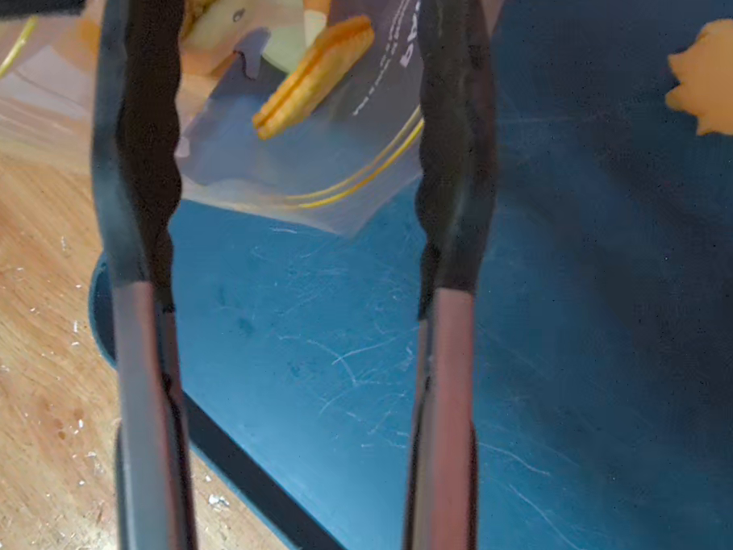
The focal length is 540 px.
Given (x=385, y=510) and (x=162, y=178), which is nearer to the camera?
(x=162, y=178)

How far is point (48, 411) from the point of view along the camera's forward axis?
233 mm

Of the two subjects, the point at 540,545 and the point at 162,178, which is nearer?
the point at 162,178

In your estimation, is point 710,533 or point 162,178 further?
point 710,533

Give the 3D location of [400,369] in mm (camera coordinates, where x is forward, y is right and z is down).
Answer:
(212, 12, 35)

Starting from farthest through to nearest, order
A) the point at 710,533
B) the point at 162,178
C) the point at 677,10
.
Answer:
the point at 677,10
the point at 710,533
the point at 162,178

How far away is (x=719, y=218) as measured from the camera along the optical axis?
0.209m

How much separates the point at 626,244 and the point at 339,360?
11.3 cm

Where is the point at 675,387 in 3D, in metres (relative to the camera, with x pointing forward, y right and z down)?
(0.198, 0.104, 0.037)

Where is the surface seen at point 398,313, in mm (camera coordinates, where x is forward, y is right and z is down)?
(217, 11, 14)

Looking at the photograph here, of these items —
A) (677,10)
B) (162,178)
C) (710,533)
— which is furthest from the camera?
(677,10)

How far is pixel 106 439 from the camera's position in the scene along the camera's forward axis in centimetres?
22.6

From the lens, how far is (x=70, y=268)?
247mm

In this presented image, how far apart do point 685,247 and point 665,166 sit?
2.9cm

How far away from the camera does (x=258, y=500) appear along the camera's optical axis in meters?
0.206

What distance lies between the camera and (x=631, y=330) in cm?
20.4

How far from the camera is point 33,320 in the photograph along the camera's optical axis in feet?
0.800

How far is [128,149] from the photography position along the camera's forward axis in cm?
8.1

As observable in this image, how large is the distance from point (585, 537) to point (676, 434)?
0.045 metres

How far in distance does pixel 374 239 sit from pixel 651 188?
0.336ft

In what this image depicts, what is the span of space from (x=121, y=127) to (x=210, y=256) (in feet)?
0.516

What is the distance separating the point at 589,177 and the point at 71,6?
0.181 m

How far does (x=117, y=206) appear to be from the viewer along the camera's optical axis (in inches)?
3.02
